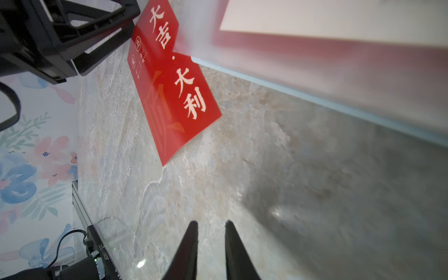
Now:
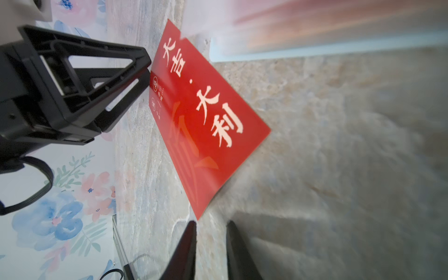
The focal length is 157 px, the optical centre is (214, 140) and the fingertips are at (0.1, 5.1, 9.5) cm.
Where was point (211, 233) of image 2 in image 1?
[179, 190]
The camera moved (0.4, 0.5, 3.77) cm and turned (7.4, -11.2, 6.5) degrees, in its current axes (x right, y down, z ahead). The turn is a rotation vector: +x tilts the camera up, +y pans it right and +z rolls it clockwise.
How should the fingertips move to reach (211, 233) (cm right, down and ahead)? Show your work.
In image 1: (179, 190)
Lens distortion: small, but non-square pixels can throw off triangulation
Depth ≈ 11.5 cm
Right of the camera ≈ -0.2 cm
Down from the camera ≈ 6.4 cm
From the fingertips = (right, down, depth) - fingertips = (-0.2, 6.4, 11.5) - (0.1, 5.1, 9.5) = (-0.3, 1.3, 2.0) cm
Would closing now pinch that exact spot? no
